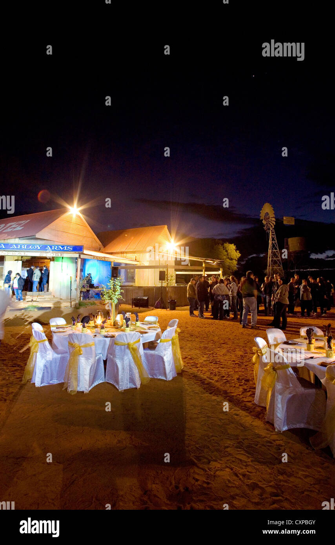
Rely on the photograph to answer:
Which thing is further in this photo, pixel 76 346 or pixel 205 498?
pixel 76 346

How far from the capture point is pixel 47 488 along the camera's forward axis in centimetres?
253

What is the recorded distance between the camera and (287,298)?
9.12 m

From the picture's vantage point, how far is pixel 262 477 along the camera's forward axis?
8.85 feet

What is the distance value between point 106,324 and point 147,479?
11.8 ft

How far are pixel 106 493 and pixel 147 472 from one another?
0.44 m

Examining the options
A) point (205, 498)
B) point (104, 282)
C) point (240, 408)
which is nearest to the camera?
point (205, 498)

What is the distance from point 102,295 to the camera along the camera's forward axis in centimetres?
634

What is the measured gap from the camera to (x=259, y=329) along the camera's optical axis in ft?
32.8

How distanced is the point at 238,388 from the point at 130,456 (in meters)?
2.48

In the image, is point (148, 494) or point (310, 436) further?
point (310, 436)

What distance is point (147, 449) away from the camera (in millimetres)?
3113

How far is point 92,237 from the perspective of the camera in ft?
70.6

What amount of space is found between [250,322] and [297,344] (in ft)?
25.6

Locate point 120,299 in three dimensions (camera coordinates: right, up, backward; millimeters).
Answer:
(-3140, -1826, -18469)

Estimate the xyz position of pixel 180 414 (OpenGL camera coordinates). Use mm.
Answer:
(182, -2024, -3936)

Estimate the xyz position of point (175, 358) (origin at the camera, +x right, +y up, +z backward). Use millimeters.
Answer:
(156, -1761, -5613)

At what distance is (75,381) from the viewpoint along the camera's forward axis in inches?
180

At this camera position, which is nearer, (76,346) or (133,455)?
(133,455)

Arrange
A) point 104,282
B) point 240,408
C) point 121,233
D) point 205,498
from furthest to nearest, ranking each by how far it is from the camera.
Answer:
point 121,233 → point 104,282 → point 240,408 → point 205,498

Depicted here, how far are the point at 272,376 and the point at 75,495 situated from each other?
99.2 inches

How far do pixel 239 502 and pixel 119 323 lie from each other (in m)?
3.94

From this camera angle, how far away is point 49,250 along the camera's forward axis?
48.2ft
